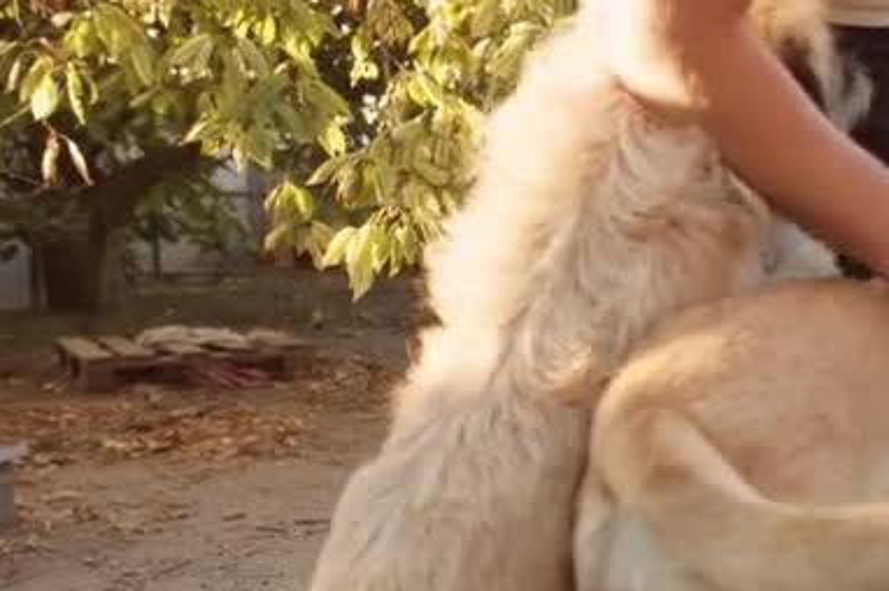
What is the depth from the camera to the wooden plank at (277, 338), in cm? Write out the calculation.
Opposite edges: (246, 335), (309, 343)
Real size parallel to the image plane ≈ 27.5 cm
Size in pixels = √((309 - 246)² + (343 - 335)²) = 64 px
Focal length ≈ 1960 px
Depth = focal length × real size / size in pixels = 1960 × 27.5 / 64 = 842.2 cm
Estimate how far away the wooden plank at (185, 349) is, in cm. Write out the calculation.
Opposite edges: (157, 345), (207, 353)
Real size parallel to the image plane ≈ 20.5 cm
Size in pixels = √((207 - 157)² + (353 - 345)²) = 51 px
Depth = focal length × real size / size in pixels = 1960 × 20.5 / 51 = 787.8 cm
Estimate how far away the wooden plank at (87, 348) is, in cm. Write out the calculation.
Opposite edges: (55, 339), (112, 358)
Real size parallel to the image plane ≈ 24.8 cm
Size in pixels = √((112 - 55)² + (358 - 339)²) = 60 px
Depth = focal length × real size / size in pixels = 1960 × 24.8 / 60 = 810.1 cm
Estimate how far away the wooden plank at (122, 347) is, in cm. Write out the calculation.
Opposite edges: (98, 336), (151, 357)
Real size parallel to the image plane ≈ 23.6 cm
Size in pixels = √((151 - 98)² + (357 - 336)²) = 57 px
Depth = focal length × real size / size in pixels = 1960 × 23.6 / 57 = 811.5 cm
